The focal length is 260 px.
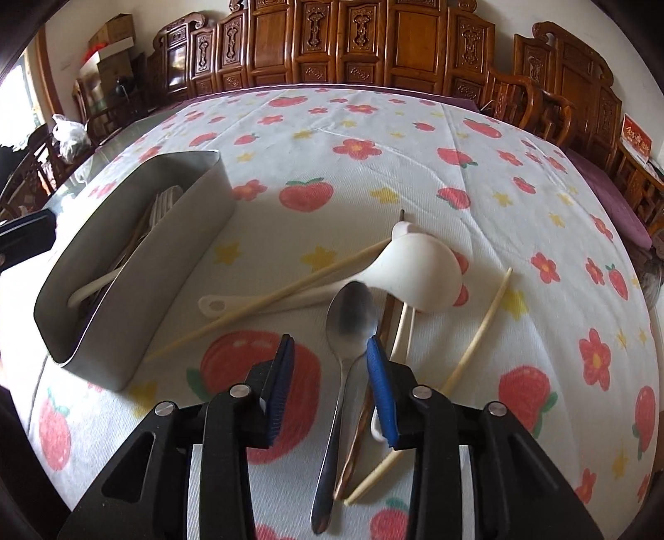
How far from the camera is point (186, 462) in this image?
5.5 centimetres

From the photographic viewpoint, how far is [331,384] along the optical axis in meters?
0.131

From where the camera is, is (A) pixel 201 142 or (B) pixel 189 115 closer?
(A) pixel 201 142

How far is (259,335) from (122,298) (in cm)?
9.1

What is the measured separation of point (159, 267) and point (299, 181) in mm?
154

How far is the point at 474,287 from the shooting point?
6.34 inches

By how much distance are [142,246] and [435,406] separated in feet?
0.554

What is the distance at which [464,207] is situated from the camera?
21.1 cm

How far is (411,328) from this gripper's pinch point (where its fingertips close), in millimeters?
48

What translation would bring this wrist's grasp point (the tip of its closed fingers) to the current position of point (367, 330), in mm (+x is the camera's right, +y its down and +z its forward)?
(20, -8, 13)

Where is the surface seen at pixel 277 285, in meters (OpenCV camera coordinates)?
(-0.035, 0.003, 0.169)

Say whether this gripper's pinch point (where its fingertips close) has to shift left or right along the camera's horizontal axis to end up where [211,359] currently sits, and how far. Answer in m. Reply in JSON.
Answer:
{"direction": "left", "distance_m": 0.074}

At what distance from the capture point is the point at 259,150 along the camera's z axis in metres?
0.286

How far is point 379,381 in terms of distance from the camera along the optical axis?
0.293ft

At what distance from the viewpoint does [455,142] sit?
0.295 metres

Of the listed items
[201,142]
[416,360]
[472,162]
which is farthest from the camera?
[201,142]

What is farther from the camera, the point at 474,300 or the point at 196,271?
the point at 196,271

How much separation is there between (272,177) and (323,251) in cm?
11.9

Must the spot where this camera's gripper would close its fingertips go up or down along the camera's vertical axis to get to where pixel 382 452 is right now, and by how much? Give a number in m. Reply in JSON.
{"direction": "down", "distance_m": 0.052}

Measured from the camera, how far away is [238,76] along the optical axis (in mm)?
984

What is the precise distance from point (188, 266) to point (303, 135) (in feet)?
0.779

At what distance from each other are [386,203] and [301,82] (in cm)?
118.8

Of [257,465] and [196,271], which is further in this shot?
[196,271]

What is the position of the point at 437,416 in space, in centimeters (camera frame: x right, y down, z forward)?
(3.2, 4.0, 6.4)

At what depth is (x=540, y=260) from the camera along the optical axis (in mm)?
173

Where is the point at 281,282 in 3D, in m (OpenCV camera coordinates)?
(-0.033, 0.001, 0.170)

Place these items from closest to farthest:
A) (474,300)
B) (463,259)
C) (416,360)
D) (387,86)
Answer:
(416,360) → (474,300) → (463,259) → (387,86)
